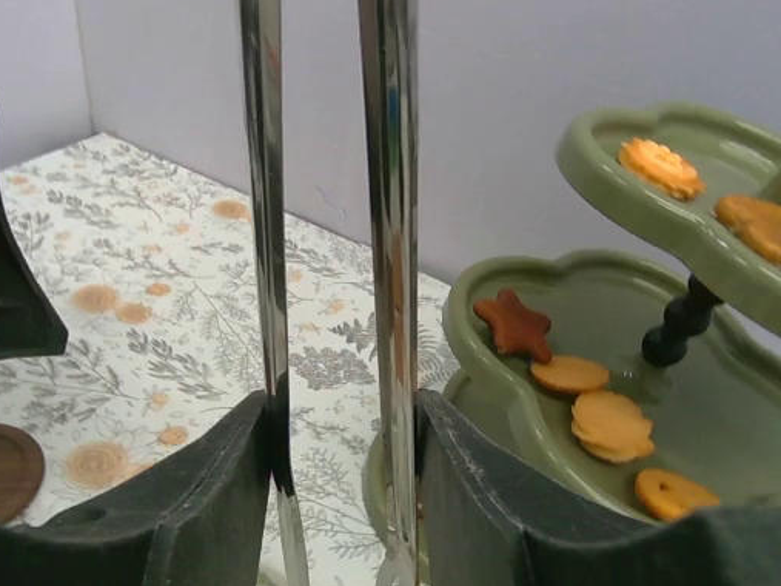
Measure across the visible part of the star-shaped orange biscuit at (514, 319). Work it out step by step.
Actual size ≈ 4.6 cm
Edge pixels: (499, 293), (538, 361)
Apparent size = √((538 − 499)² + (361 − 293)²) = 78 px
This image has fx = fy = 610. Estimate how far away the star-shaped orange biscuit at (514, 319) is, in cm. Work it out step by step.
Distance from the camera = focal length × actual size / apparent size = 610 × 4.6 / 78 = 36.0 cm
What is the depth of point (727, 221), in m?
0.252
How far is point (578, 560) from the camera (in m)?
0.045
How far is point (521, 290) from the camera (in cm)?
39.2
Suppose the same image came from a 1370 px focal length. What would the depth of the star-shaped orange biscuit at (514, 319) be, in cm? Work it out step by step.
Distance from the camera = focal length × actual size / apparent size = 1370 × 4.6 / 78 = 80.8 cm
